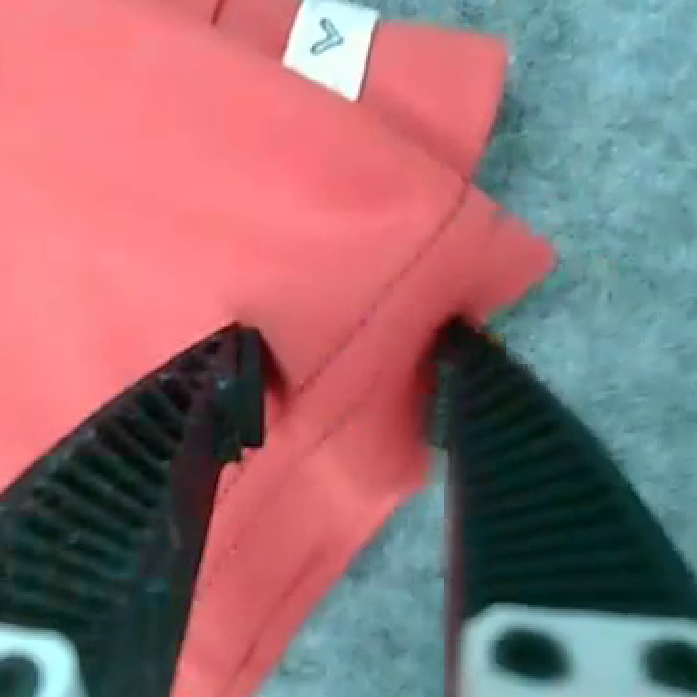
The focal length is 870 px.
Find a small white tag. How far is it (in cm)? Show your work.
Location: (330, 46)
Endpoints: (320, 82), (340, 1)
Span in pixels = √((340 - 320)² + (82 - 1)²) = 83 px
Actual span ≈ 1.2 cm
Distance from the camera = focal length · actual span / span in pixels = 870 · 1.2 / 83 = 12.6 cm
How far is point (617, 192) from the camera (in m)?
0.143
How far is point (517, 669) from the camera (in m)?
0.075
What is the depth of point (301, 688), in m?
0.184
